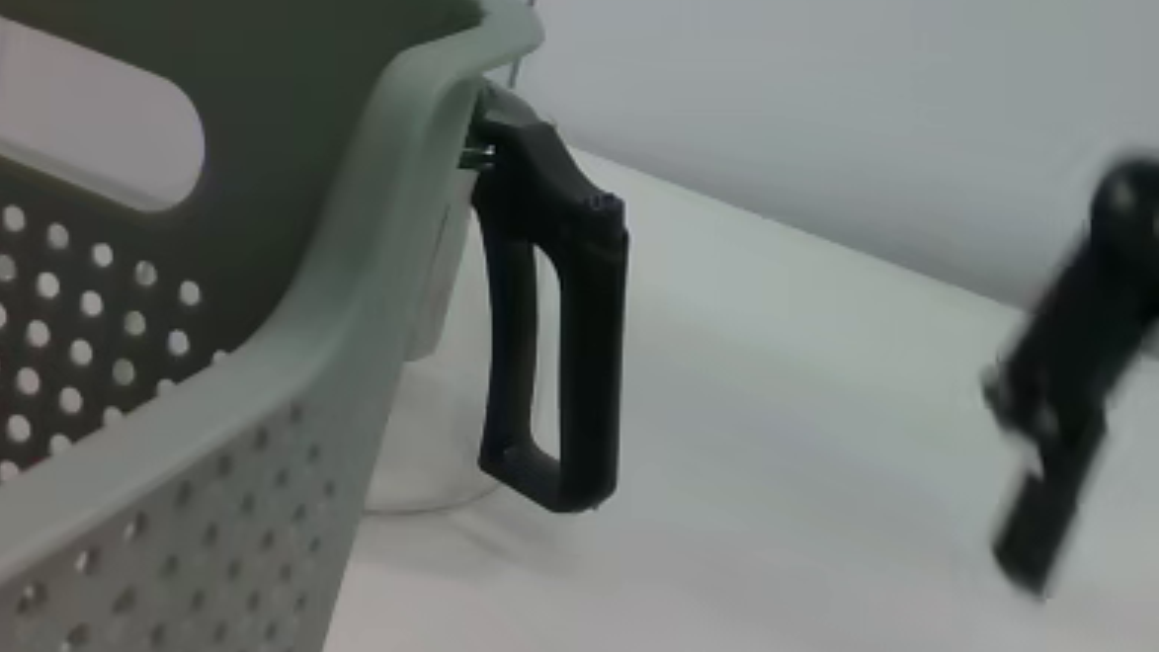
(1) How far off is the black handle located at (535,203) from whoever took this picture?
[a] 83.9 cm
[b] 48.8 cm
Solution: b
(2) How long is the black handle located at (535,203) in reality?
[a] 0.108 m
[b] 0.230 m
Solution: a
